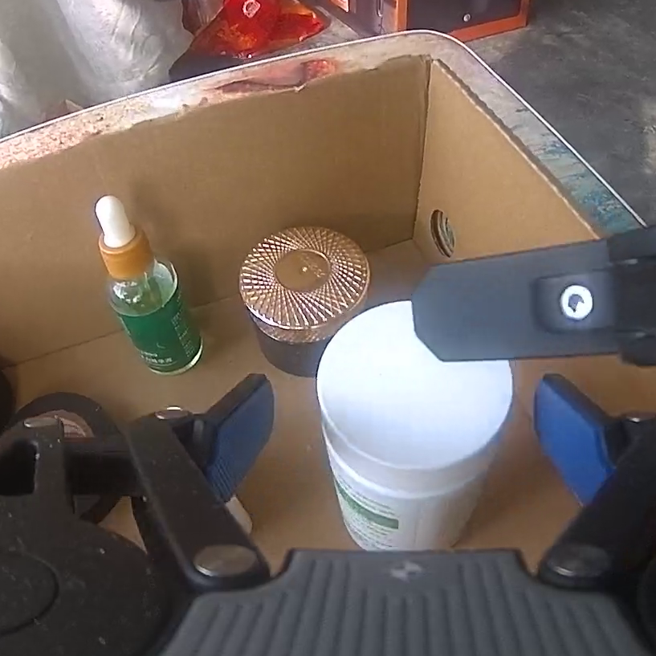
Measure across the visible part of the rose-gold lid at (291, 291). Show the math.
True size ≈ 5.8 cm
Endpoints: (257, 324), (349, 238)
Apparent size = √((349 − 257)² + (324 − 238)²) = 126 px
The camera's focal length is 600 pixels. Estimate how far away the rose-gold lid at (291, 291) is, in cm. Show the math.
Distance = focal length × true size ÷ apparent size = 600 × 5.8 ÷ 126 = 27.6 cm
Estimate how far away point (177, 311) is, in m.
0.253
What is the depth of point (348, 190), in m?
0.296
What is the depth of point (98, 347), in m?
0.283
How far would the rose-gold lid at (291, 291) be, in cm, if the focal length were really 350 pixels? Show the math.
Distance = focal length × true size ÷ apparent size = 350 × 5.8 ÷ 126 = 16.1 cm
